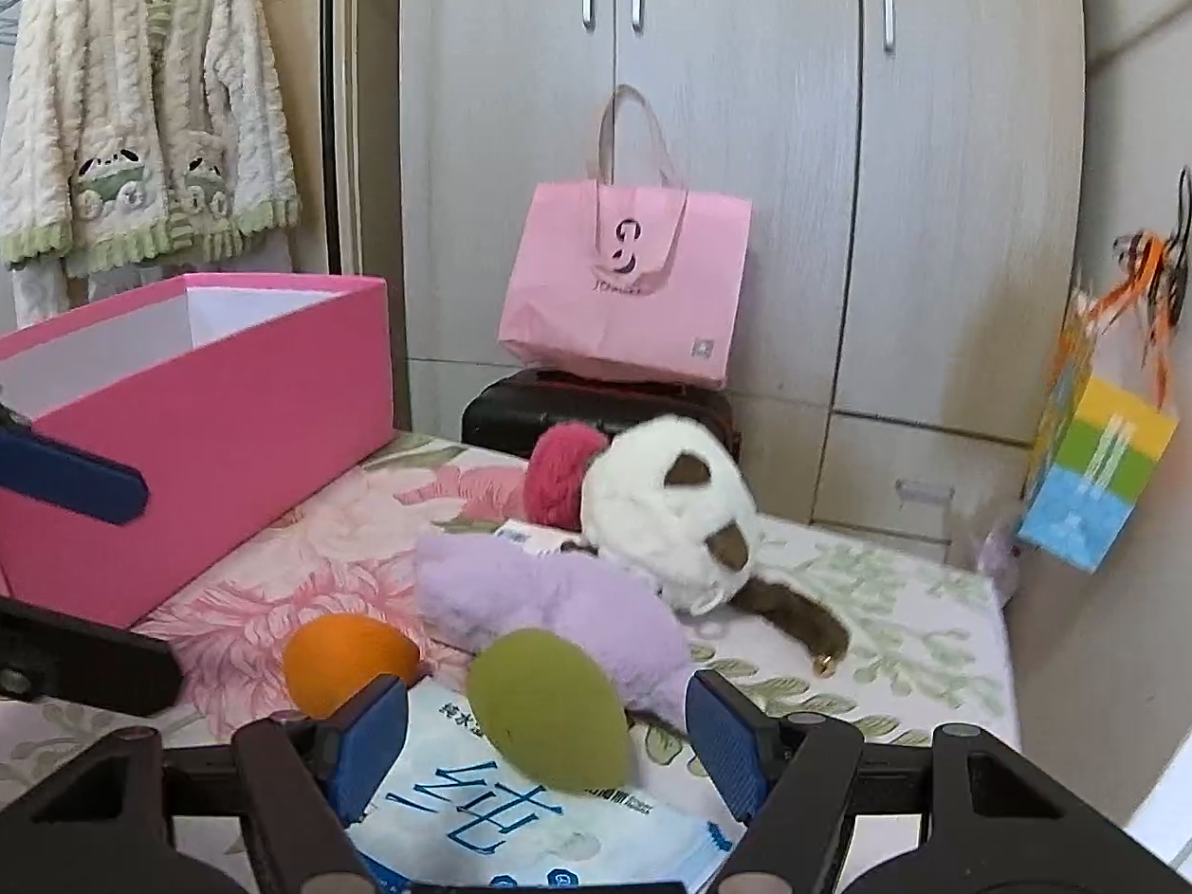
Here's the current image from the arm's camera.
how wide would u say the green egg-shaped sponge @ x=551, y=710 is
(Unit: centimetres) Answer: 3.9 centimetres
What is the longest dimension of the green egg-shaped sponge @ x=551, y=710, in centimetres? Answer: 5.5 centimetres
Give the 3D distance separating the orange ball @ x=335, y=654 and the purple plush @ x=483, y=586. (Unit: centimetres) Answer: 5.7 centimetres
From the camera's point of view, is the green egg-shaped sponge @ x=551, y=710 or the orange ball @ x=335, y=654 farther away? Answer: the orange ball
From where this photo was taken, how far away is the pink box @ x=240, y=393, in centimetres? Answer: 32.3 centimetres
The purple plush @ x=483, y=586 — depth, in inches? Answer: 9.0 inches
